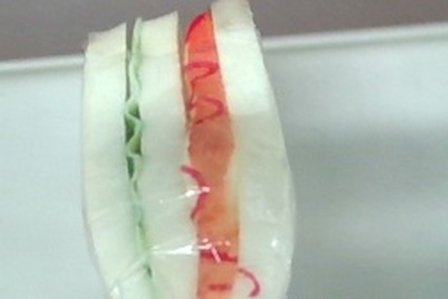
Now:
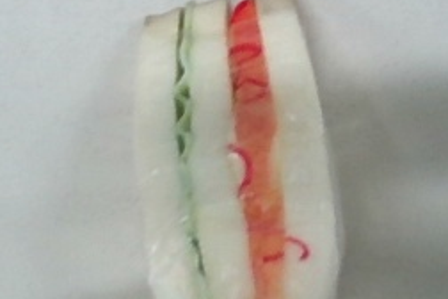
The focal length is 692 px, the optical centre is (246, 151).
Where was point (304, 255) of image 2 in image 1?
moved
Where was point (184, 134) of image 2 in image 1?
moved
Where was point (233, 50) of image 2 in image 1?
moved
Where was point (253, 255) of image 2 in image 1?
moved
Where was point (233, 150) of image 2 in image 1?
moved
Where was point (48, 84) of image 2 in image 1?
hidden
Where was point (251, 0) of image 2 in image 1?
moved
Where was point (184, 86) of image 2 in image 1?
moved
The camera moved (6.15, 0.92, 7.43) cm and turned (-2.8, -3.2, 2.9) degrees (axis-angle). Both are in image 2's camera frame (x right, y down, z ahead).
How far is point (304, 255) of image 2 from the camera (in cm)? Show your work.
Same point in image 1: it moved, so can't triangulate
Depth ≈ 15.7 cm
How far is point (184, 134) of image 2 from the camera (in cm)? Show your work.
Same point in image 1: it moved, so can't triangulate
Depth ≈ 17.2 cm
